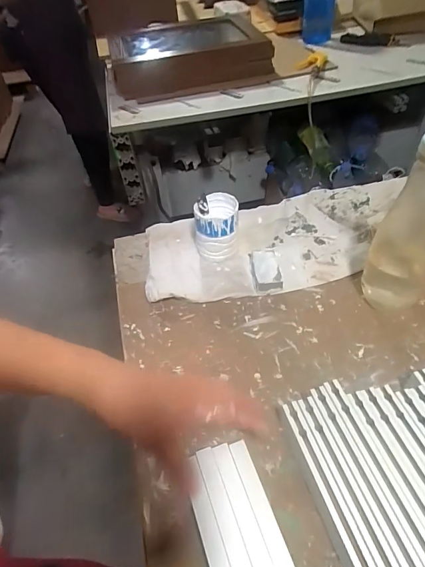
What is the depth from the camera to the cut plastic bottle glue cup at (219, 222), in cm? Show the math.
Edges: (218, 191), (213, 260)
Actual size across the view ≈ 10.3 cm
Apparent size = √((218 - 213)² + (260 - 191)²) = 69 px
Focal length ≈ 380 px
Distance = focal length · actual size / apparent size = 380 · 10.3 / 69 = 56.7 cm
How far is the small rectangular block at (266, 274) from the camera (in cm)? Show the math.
Edges: (261, 250), (270, 292)
Actual size across the view ≈ 6.2 cm
Apparent size = √((270 - 261)² + (292 - 250)²) = 43 px
Distance = focal length · actual size / apparent size = 380 · 6.2 / 43 = 54.8 cm
